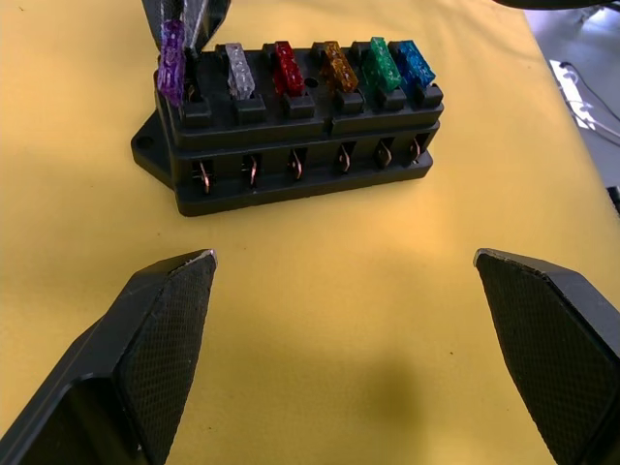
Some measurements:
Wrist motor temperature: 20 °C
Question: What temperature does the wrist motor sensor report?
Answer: 20 °C

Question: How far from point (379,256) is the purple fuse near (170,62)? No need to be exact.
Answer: 8cm

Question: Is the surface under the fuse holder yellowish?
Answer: Yes, it is.

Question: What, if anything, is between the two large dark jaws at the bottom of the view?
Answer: Nothing is between them except the empty tabletop.

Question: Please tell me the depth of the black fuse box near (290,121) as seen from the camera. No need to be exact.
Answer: 11cm

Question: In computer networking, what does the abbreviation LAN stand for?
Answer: Local area network

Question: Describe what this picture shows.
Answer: A black fuse block with a row of colorful translucent fuses sits on a yellow surface, with dark gripper jaws at the lower edges and another dark tool reaching in at the top left.

